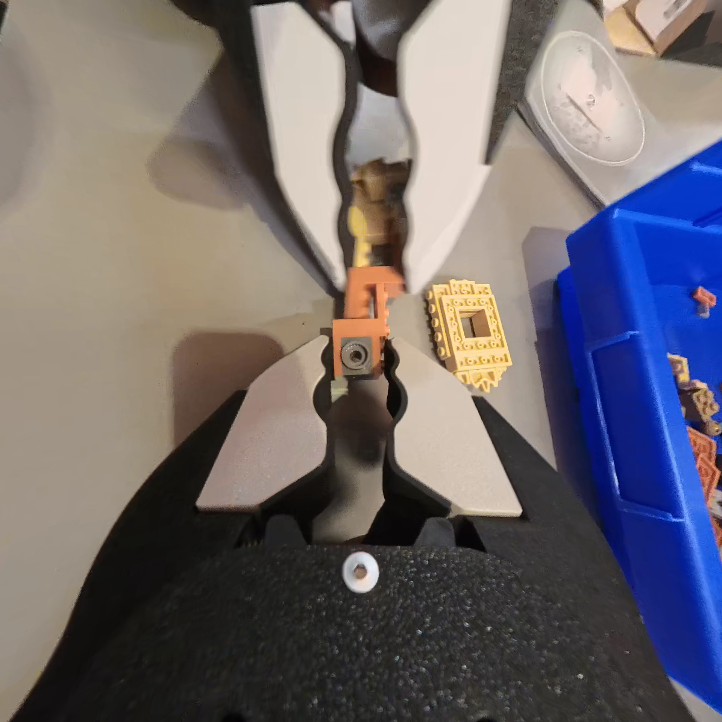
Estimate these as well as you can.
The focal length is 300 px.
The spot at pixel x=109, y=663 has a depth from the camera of 40 mm.
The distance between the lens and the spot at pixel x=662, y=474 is 124 mm.
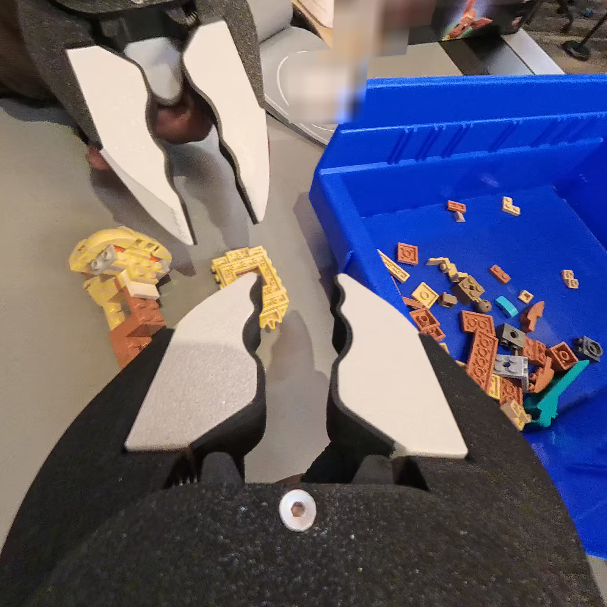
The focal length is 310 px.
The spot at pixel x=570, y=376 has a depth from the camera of 210 mm.
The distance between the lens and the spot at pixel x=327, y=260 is 230 mm.
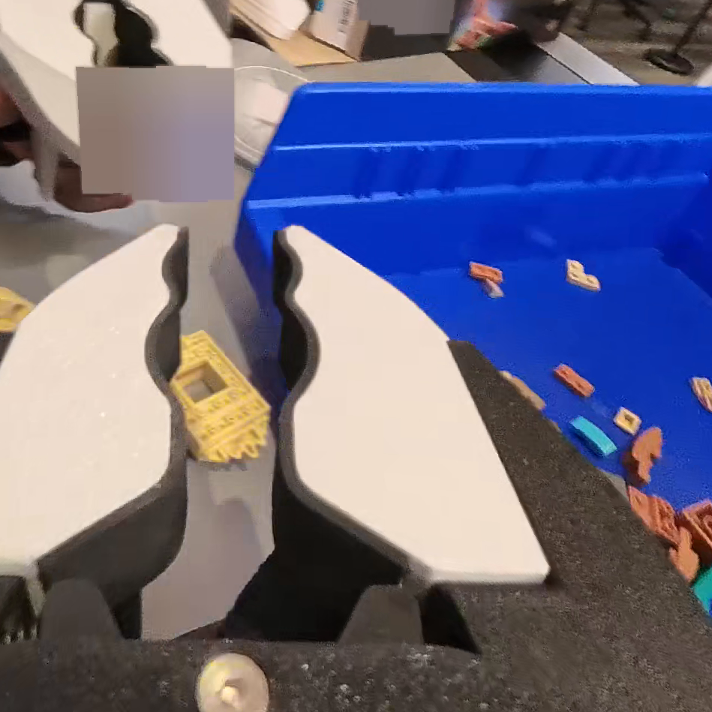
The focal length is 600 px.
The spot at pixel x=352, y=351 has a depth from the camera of 95 mm.
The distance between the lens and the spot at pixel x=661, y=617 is 72 mm.
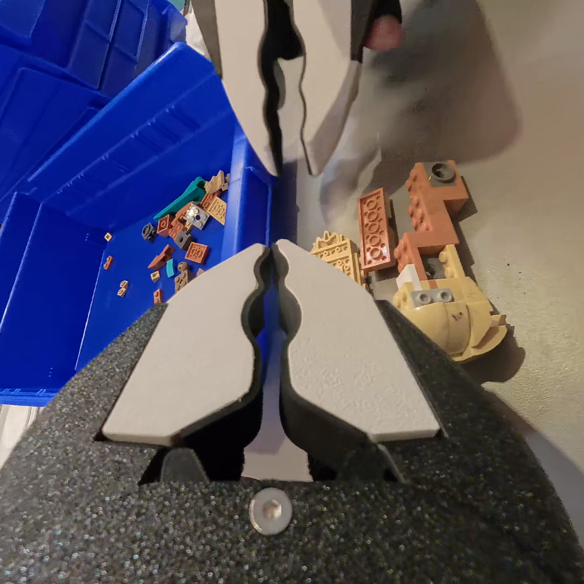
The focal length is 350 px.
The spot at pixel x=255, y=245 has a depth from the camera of 120 mm.
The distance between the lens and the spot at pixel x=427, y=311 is 131 mm.
